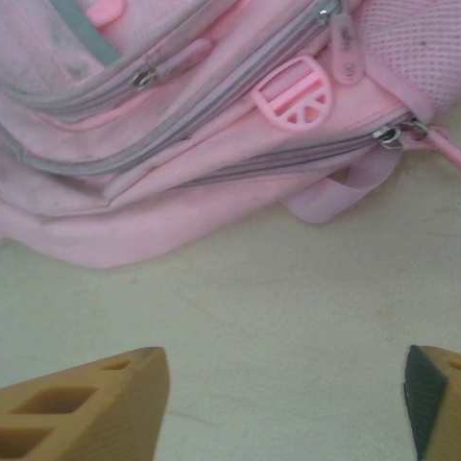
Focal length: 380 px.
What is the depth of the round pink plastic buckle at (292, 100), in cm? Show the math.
Physical size: about 3.1 cm
Edges: (267, 119), (326, 76)
Size in the image = sqrt((326 - 267)^2 + (119 - 76)^2) = 73 px
Depth = focal length * physical size / size in the image = 380 * 3.1 / 73 = 16.1 cm
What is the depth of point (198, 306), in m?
0.21
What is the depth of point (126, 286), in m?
0.22
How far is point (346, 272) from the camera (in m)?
0.19
